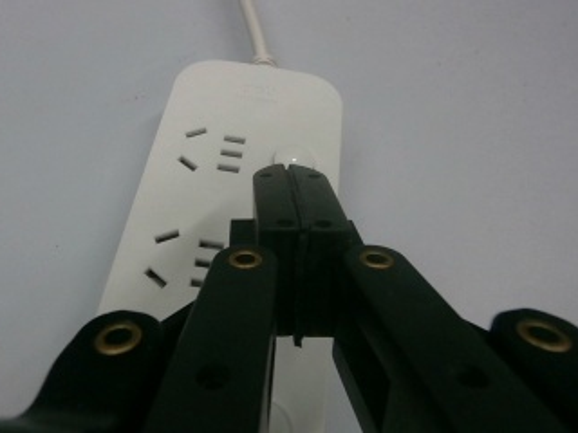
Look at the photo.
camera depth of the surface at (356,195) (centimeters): 17.6
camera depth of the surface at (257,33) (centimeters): 19.0
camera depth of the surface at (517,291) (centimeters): 16.4
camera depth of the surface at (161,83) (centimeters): 19.1
